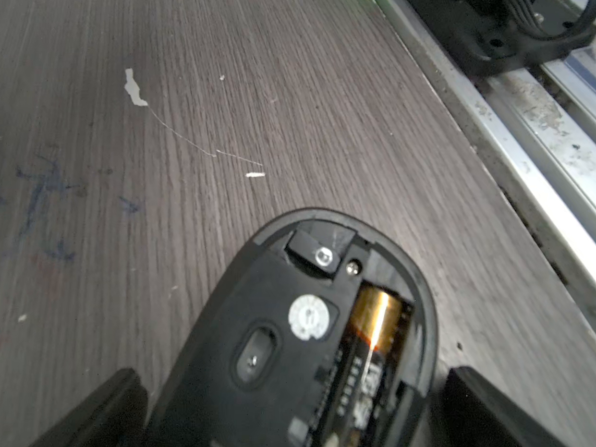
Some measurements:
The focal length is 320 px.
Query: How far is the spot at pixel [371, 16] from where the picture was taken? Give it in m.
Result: 0.191 meters.
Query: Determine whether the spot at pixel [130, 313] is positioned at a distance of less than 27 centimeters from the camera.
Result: Yes.
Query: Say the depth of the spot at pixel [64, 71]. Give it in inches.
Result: 7.0 inches.
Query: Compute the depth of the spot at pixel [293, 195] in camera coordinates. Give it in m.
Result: 0.135 meters.
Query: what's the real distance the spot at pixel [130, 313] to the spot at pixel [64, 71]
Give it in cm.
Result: 15.0 centimeters.
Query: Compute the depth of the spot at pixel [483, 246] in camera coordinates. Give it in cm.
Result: 12.3 centimeters.
